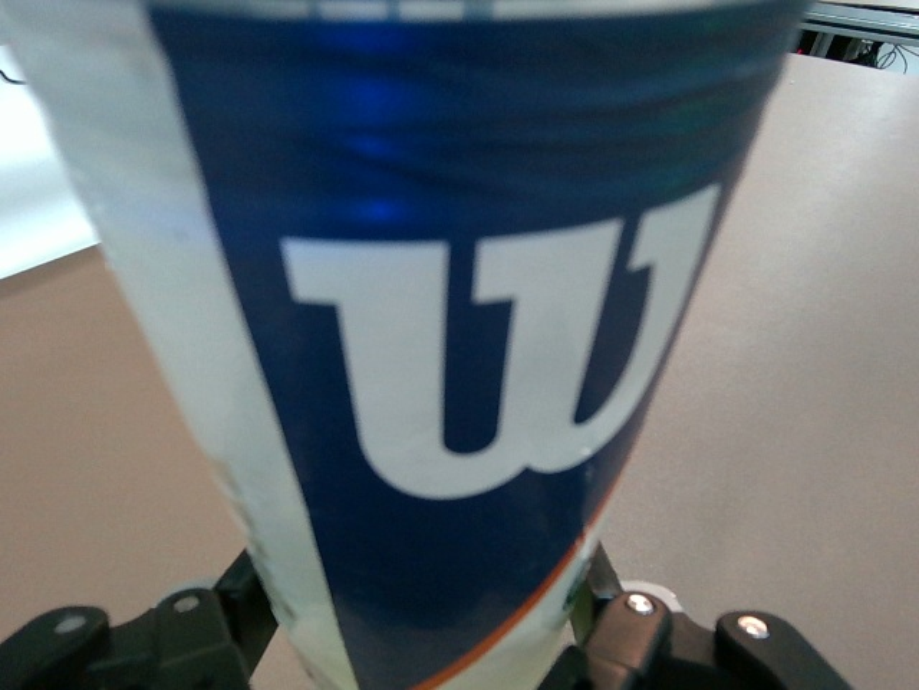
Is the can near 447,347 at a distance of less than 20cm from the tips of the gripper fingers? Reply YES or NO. YES.
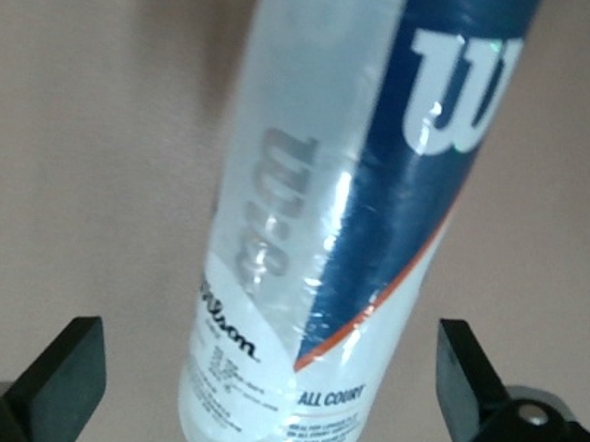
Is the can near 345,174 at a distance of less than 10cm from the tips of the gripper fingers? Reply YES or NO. YES.
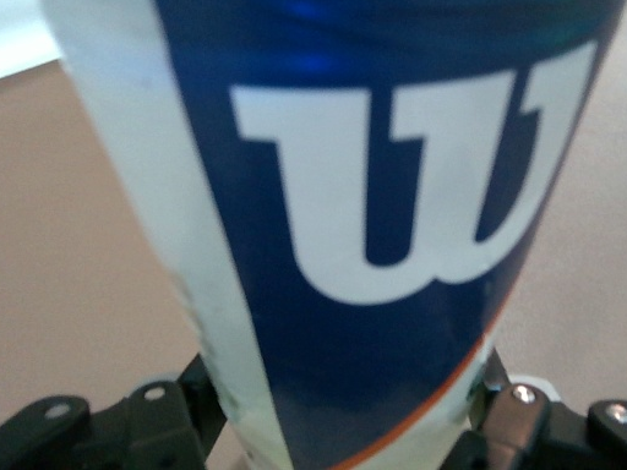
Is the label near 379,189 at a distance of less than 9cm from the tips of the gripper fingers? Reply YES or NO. NO.
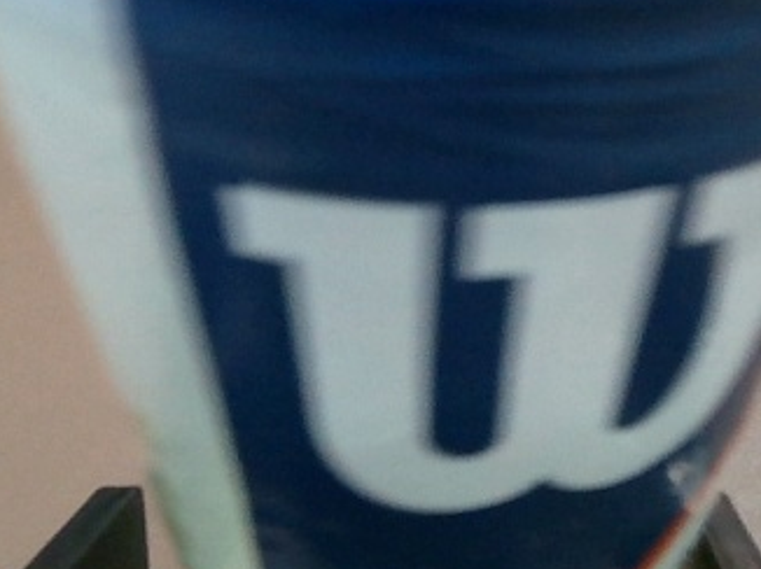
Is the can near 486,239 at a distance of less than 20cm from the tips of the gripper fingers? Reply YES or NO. YES.
